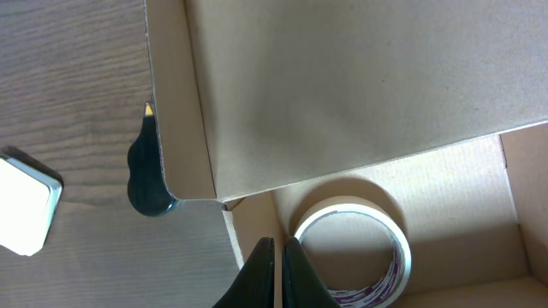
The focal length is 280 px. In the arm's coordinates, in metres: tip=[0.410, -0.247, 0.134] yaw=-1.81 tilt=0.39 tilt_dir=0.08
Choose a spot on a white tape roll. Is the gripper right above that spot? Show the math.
White tape roll: pixel (378, 295)
Spot straight below the gripper: (295, 180)
Gap right in the image ≈ 0.068 m
Gap up in the image ≈ -0.087 m
Image right, in the arm's axes = (cos(yaw), sin(yaw)) = (cos(-1.81), sin(-1.81)) = (-0.237, -0.972)
Image up, in the arm's axes = (-sin(yaw), cos(yaw)) = (0.972, -0.237)
Move = gap right * image right + gap up * image up = 0.068 * (-0.237, -0.972) + (-0.087) * (0.972, -0.237) = (-0.101, -0.045) m
Target = tip + move = (0.410, -0.247) + (-0.101, -0.045) = (0.309, -0.292) m
Distance to move = sqrt((-0.101)^2 + (-0.045)^2) = 0.111 m
Lined up (within 0.02 m)? 0.111 >= 0.02, so no
